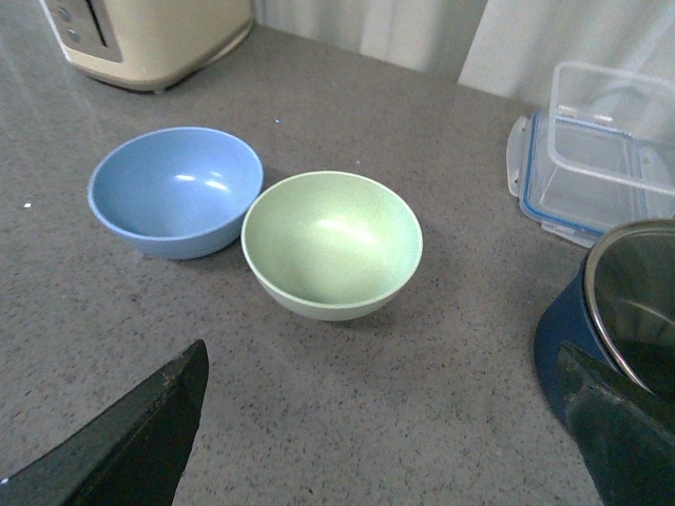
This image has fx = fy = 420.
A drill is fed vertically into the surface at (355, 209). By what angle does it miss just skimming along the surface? approx. 23 deg
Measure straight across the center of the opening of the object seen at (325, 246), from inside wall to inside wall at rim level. approx. 0.13m
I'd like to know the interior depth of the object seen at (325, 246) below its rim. approx. 0.06m
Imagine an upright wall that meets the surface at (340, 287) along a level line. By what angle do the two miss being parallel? approx. 85 deg
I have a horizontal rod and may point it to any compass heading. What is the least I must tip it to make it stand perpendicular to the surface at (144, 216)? approx. 53 deg
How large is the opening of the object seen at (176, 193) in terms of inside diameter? approx. 0.13m
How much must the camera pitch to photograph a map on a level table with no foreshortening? approx. 40 deg
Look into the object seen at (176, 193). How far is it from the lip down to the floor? approx. 0.05m
